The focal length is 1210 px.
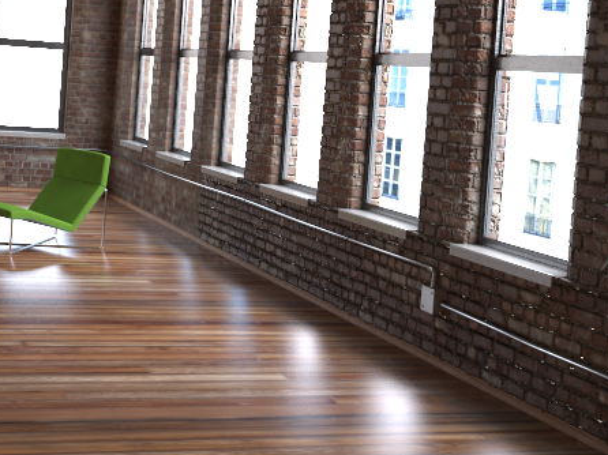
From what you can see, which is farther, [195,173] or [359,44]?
[195,173]

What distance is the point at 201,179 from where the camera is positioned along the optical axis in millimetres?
10819

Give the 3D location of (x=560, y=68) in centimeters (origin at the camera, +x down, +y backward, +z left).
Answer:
(-80, -614, -128)

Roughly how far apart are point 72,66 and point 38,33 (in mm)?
549

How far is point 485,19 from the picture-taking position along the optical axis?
669 cm

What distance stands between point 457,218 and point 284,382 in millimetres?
1401

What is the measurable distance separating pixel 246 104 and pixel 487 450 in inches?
213

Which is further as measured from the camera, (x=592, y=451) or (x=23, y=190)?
(x=23, y=190)

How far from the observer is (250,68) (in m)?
10.2

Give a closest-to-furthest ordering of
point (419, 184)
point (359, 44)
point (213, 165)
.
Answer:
point (419, 184), point (359, 44), point (213, 165)

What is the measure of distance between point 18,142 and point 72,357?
7722mm

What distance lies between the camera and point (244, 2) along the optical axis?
1046 centimetres

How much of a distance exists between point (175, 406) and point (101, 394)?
36cm

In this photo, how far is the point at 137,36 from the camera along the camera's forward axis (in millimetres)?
13395

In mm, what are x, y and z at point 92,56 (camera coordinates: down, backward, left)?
(-1974, -13762, 2453)

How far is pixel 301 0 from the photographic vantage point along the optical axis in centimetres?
927

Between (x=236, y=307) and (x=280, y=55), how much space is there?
231 cm

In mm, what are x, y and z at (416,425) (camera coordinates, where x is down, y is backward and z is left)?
(890, -5694, -502)

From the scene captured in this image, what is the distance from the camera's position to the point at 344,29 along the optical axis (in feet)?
26.7

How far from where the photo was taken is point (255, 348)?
22.7 ft

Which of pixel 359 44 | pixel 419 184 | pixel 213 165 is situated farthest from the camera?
pixel 213 165

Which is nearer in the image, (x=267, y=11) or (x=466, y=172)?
(x=466, y=172)

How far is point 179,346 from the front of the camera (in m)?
6.78
